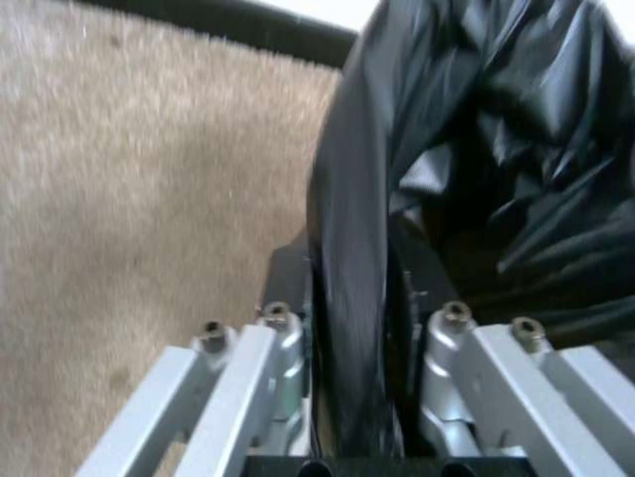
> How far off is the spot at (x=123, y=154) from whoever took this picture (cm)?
34.5 cm
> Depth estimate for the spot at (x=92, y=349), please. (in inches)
11.6 in
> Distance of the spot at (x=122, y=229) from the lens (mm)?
327 mm
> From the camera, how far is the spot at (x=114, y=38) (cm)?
36.9 cm
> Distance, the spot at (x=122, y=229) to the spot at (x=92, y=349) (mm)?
90 mm
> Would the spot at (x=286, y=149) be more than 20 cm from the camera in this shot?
yes
